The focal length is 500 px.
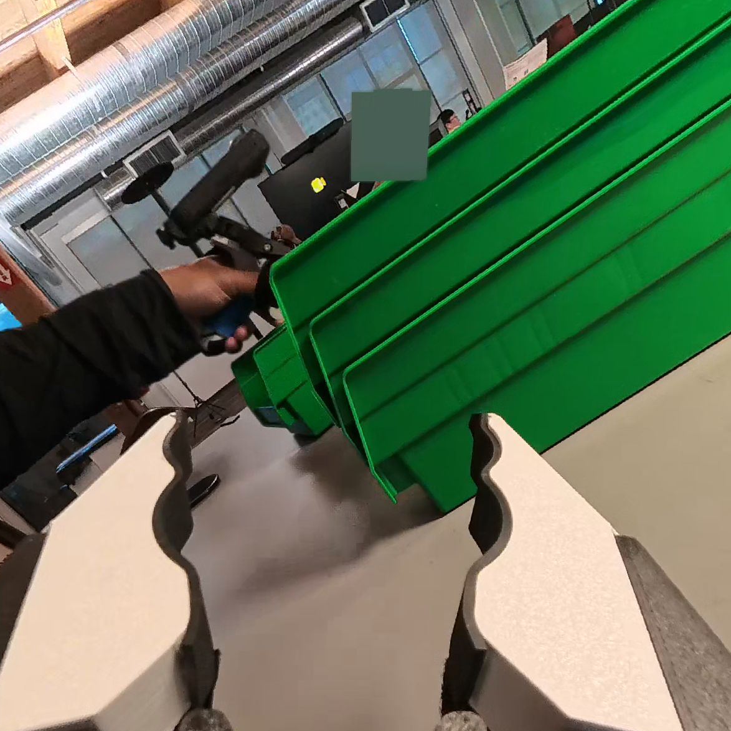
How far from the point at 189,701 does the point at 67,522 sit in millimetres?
39

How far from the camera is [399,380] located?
23.5 centimetres

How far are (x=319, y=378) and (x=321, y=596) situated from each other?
0.124 m

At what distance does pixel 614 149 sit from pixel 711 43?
1.96 inches

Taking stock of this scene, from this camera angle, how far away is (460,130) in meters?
0.223

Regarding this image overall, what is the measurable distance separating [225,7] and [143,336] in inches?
206.27

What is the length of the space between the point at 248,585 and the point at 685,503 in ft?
0.844

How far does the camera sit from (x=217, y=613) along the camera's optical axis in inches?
12.07

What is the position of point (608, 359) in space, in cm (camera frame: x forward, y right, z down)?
(25.9, 11.8, 0.1)

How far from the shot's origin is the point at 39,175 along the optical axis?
4.679 meters

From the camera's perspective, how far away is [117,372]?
17.67 inches

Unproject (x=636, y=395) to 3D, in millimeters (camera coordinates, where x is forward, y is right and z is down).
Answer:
(271, 139, 19)

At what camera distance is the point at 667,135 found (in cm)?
23.8

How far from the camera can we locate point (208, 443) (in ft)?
2.555

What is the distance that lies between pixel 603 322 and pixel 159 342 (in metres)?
0.363

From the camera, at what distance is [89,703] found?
53 mm

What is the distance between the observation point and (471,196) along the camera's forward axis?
8.92 inches

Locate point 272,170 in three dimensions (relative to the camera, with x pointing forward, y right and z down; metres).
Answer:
(5.295, -0.945, -1.818)
